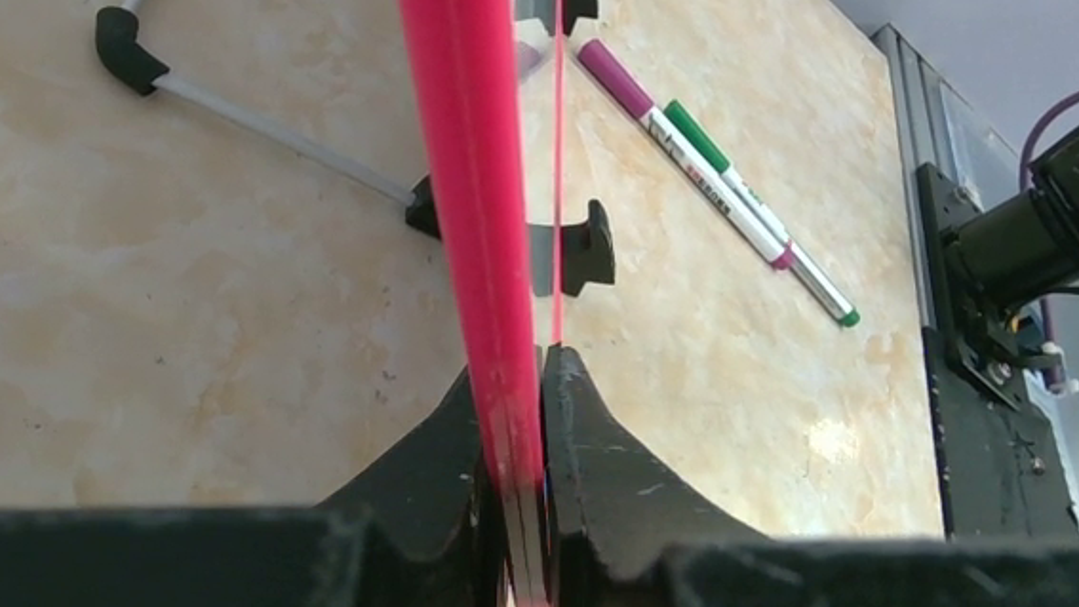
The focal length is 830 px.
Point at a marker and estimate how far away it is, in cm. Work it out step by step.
Location: (596, 58)
Edge pixels: (584, 45), (788, 266)
Apparent size = √((788 - 584)² + (266 - 45)²) = 301 px
Real size ≈ 14.2 cm
Distance from the camera = focal length · real size / apparent size = 830 · 14.2 / 301 = 39.2 cm
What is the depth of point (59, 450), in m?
0.171
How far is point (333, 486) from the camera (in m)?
0.205
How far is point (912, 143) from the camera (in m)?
0.621
